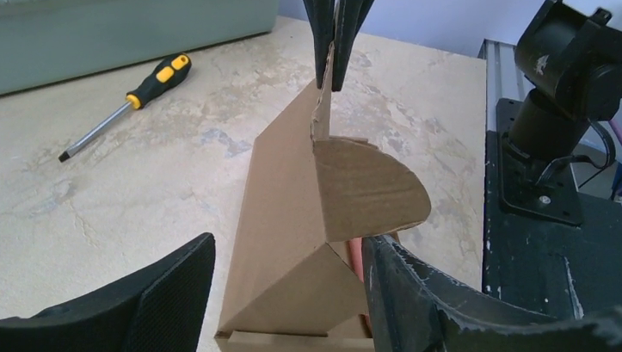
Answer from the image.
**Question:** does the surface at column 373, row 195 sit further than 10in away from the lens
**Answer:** no

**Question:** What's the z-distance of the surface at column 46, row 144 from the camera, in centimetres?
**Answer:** That's 37cm.

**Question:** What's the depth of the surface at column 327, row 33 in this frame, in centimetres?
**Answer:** Close to 17cm.

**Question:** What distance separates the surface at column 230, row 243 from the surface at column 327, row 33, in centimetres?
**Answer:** The distance is about 19cm.

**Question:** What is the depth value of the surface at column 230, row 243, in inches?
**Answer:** It's 12in away.

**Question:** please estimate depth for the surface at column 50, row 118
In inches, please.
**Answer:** Roughly 16in.

